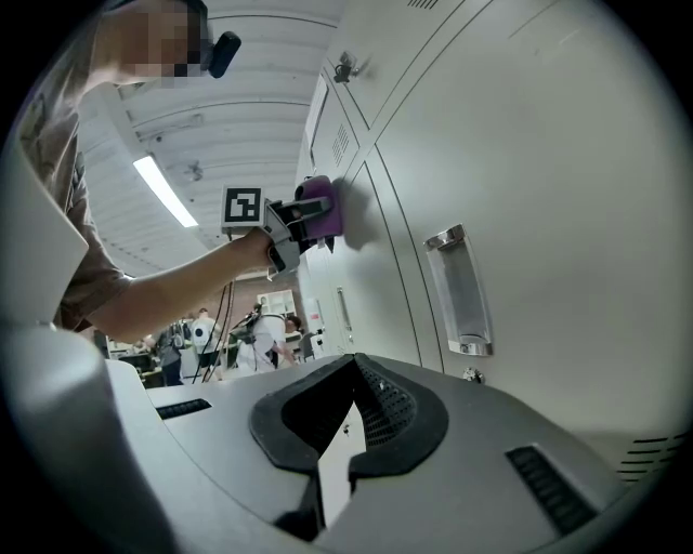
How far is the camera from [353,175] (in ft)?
0.789

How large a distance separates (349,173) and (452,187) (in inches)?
7.74

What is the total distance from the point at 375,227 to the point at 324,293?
0.358 metres

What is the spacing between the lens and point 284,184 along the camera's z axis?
198.8 cm

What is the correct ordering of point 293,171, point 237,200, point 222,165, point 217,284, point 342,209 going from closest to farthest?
point 237,200 < point 217,284 < point 342,209 < point 222,165 < point 293,171

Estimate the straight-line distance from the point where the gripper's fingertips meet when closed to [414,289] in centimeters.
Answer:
10.1

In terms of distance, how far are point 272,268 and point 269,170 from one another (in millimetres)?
2082

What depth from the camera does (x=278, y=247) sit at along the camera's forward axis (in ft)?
0.813

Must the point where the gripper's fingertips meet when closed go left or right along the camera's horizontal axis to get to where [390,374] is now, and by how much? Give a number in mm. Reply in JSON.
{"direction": "right", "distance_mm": 26}

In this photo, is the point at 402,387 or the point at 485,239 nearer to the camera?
the point at 402,387

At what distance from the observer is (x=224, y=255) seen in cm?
22.0

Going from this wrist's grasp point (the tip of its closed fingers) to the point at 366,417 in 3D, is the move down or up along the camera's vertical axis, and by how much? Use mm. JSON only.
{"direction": "down", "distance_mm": 32}

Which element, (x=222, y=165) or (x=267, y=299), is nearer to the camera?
(x=222, y=165)

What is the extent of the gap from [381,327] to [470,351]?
0.448 feet

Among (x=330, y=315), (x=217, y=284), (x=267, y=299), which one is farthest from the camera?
(x=267, y=299)

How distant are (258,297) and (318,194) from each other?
453.1cm

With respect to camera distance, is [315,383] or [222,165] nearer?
[315,383]

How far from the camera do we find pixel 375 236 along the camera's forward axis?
21.7 cm

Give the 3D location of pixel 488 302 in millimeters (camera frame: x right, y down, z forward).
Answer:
(98, 20, 97)

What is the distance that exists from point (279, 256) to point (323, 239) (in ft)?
0.288

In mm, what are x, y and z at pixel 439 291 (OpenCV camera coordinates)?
(78, 15, 137)

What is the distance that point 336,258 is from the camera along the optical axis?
36.8 centimetres

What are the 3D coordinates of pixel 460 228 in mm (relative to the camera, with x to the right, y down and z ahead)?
(82, -35, 110)

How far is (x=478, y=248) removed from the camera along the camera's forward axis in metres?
0.101

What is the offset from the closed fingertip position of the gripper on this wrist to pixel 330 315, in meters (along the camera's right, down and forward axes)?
(-0.061, 0.072, 0.390)

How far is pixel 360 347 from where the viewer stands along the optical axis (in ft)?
1.063

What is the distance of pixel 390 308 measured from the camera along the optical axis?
21.0 centimetres
